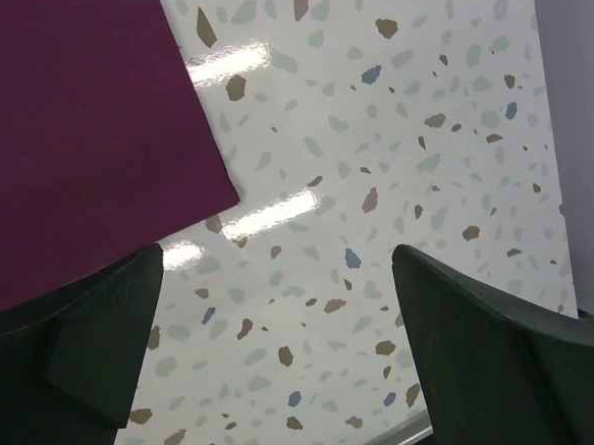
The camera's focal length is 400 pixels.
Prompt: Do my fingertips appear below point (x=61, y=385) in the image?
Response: no

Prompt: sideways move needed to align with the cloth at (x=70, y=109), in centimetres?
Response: left by 13.9

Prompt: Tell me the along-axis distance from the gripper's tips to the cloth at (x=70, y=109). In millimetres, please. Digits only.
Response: 138

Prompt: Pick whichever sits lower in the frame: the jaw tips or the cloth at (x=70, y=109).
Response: the jaw tips

